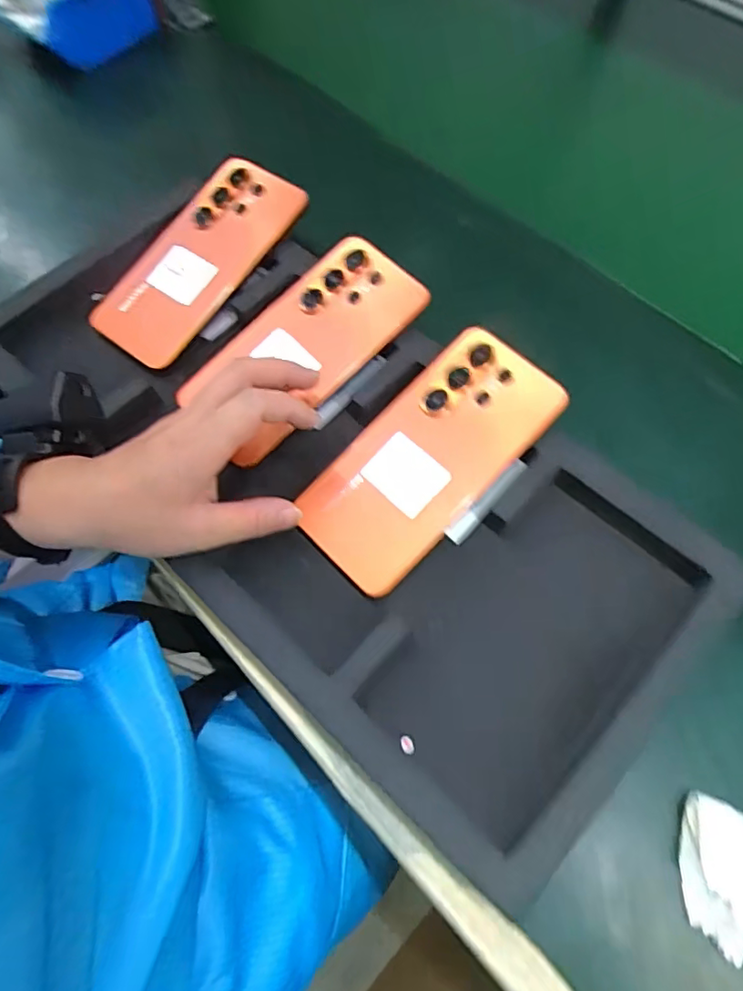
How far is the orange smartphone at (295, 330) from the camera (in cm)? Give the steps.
Edge pixels: (233, 463), (425, 286)
True span parallel to the image plane ~ 17.5 cm
Apparent span = sqrt((425 - 233)**2 + (463 - 286)**2) = 261 px
Focal length ~ 570 px
Distance from the camera = focal length * true span / apparent span = 570 * 17.5 / 261 = 38.2 cm
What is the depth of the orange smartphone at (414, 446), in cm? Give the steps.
Edge pixels: (525, 358), (330, 560)
True span parallel to the image plane ~ 16.9 cm
Apparent span = sqrt((525 - 330)**2 + (560 - 358)**2) = 281 px
Distance from the camera = focal length * true span / apparent span = 570 * 16.9 / 281 = 34.3 cm
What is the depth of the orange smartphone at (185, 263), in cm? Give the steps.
Edge pixels: (276, 175), (123, 352)
True span parallel to the image plane ~ 16.8 cm
Apparent span = sqrt((276 - 123)**2 + (352 - 175)**2) = 234 px
Distance from the camera = focal length * true span / apparent span = 570 * 16.8 / 234 = 40.9 cm
